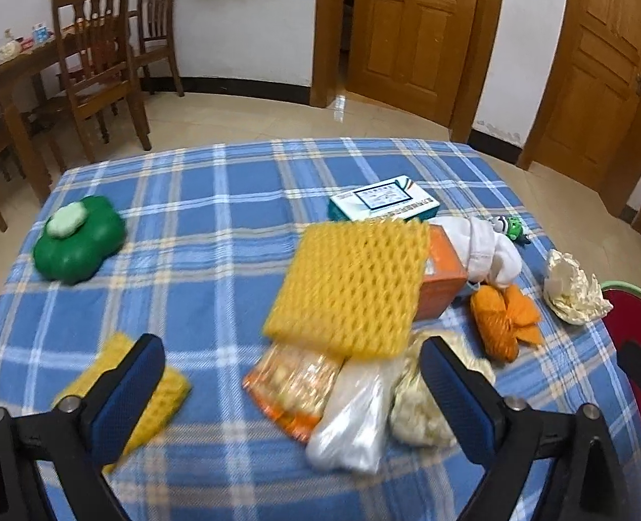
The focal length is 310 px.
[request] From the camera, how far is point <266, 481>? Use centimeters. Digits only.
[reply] 13
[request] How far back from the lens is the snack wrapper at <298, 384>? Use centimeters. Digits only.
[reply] 15
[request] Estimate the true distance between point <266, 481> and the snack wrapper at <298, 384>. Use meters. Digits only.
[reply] 0.06
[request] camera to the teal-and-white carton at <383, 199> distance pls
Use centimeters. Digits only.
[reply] 26
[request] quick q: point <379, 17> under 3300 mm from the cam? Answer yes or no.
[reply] yes
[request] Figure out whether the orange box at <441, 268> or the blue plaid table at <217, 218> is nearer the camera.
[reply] orange box
